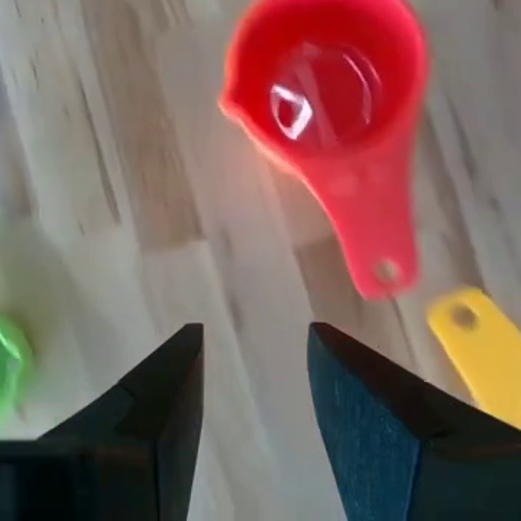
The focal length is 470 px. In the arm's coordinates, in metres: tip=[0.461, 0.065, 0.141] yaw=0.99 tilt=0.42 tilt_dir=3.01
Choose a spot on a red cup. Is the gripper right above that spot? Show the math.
Red cup: at (326, 65)
Spot straight below the gripper: (291, 308)
Offset right in the image ≈ 0.020 m
Offset up in the image ≈ 0.127 m
Image right, in the arm's axes = (cos(yaw), sin(yaw)) = (cos(0.99), sin(0.99)) = (0.549, 0.836)
Image up, in the arm's axes = (-sin(yaw), cos(yaw)) = (-0.836, 0.549)
Move = offset right × image right + offset up × image up = 0.020 × (0.549, 0.836) + 0.127 × (-0.836, 0.549) = (-0.095, 0.086) m
Target = tip + move = (0.461, 0.065) + (-0.095, 0.086) = (0.366, 0.151) m
Length of the move = √((-0.095)² + 0.086²) = 0.128 m
Lined up (within 0.02 m)? 0.128 ≥ 0.02, so no
